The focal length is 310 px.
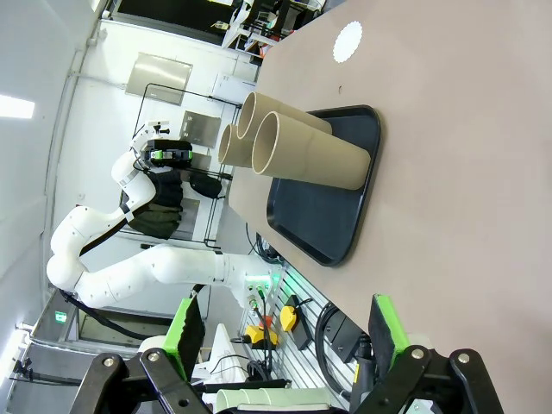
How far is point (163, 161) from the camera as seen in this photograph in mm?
874

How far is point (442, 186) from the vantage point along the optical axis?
1.050ft

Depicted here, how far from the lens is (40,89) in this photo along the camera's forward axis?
2.439 metres

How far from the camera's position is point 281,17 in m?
2.533

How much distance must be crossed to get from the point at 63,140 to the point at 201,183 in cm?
202.3

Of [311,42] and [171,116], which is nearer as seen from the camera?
[311,42]

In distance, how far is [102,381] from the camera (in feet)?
0.253

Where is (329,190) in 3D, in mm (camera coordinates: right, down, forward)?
(92, -47, 533)

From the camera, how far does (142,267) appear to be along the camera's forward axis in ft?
2.787

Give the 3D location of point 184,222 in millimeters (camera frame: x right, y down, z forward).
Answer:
(-1321, 82, 4328)

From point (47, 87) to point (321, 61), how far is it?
11.376 ft

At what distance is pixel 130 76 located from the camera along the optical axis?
3509 mm

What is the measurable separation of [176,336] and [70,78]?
14.159 ft

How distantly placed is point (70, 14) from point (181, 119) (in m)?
2.086

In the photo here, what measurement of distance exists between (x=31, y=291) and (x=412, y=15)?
4.492 metres

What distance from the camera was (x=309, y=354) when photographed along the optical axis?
750mm

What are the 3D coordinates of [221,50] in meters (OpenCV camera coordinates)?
(-0.770, -2.320, 3.870)

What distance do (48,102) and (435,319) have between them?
398.4cm

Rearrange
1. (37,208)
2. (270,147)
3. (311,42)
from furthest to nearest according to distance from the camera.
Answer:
(37,208) > (311,42) > (270,147)

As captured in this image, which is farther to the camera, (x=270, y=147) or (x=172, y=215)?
(x=172, y=215)

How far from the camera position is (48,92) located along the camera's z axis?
265.8cm

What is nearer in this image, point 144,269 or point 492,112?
point 492,112

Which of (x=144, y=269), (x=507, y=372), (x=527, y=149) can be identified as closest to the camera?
(x=507, y=372)
